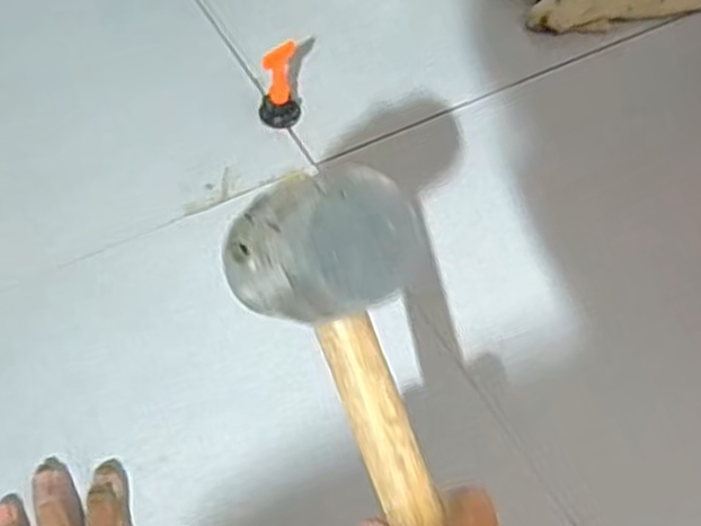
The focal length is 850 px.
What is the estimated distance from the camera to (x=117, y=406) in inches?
21.67

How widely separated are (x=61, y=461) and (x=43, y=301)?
12.9 centimetres

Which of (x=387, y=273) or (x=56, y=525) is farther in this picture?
(x=56, y=525)

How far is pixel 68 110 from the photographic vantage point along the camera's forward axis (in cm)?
71.6

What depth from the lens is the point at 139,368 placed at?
56.5 centimetres

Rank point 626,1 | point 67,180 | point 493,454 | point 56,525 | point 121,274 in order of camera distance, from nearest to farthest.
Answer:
point 56,525, point 493,454, point 121,274, point 67,180, point 626,1

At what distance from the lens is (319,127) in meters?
0.691

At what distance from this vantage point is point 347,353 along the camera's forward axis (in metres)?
0.363

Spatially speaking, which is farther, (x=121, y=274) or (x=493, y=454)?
(x=121, y=274)

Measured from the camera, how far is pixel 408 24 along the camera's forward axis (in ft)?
2.547

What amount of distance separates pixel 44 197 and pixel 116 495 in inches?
10.68

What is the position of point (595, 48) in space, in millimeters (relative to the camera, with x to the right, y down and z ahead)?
(220, -193, 768)

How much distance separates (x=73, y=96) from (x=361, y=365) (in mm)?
475

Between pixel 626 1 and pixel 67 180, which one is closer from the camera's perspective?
pixel 67 180

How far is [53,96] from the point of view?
2.385ft

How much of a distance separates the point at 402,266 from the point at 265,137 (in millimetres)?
372

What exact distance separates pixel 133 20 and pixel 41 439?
40.8cm

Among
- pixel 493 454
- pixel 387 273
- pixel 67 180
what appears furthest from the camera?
pixel 67 180

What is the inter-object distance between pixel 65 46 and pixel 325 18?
0.239 m

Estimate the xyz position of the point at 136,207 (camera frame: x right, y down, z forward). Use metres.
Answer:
(-0.163, -0.042, 0.644)

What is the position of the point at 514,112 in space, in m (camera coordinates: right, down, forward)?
(0.138, -0.127, 0.719)

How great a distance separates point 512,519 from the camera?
0.523m

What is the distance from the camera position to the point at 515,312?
608mm
